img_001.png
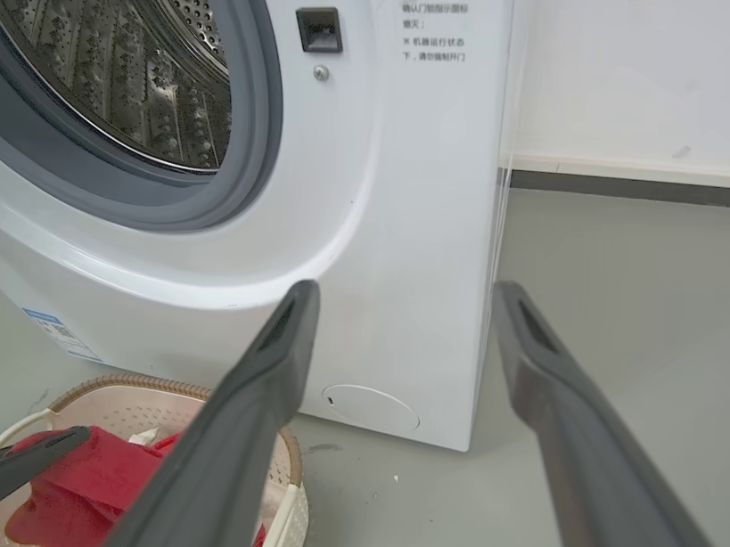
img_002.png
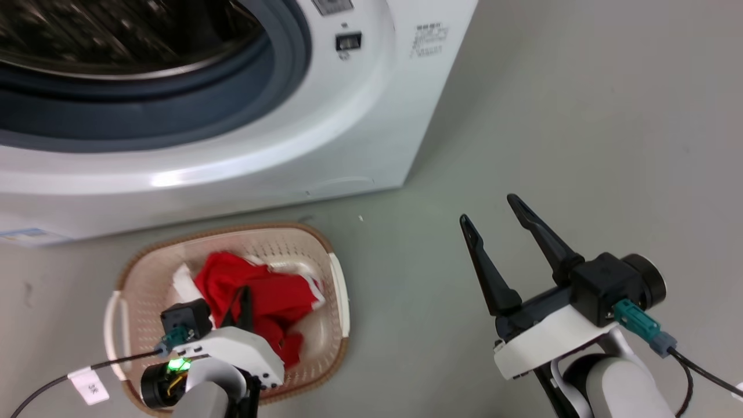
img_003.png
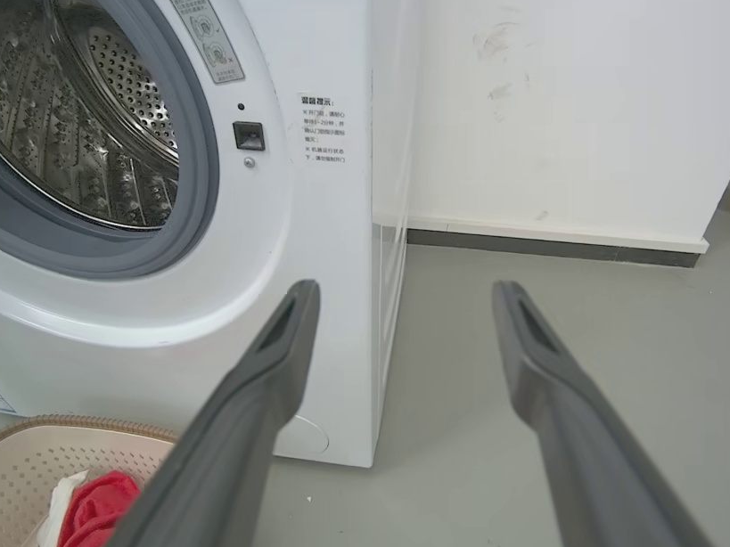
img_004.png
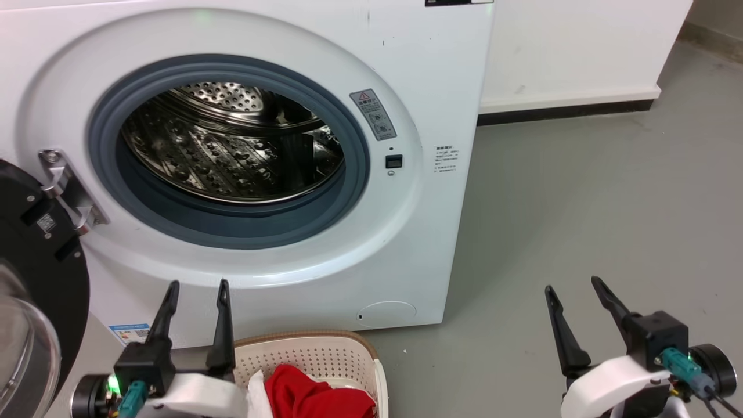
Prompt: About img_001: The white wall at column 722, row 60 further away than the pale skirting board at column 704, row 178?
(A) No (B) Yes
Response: (A)

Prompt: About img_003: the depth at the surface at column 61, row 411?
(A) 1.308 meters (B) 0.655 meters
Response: (B)

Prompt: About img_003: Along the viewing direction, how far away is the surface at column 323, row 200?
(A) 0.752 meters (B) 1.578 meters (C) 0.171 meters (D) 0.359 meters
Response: (D)

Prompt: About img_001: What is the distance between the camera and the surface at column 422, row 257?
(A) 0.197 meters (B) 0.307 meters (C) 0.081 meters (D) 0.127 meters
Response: (B)

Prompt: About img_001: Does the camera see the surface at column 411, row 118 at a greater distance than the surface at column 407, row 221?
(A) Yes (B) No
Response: (B)

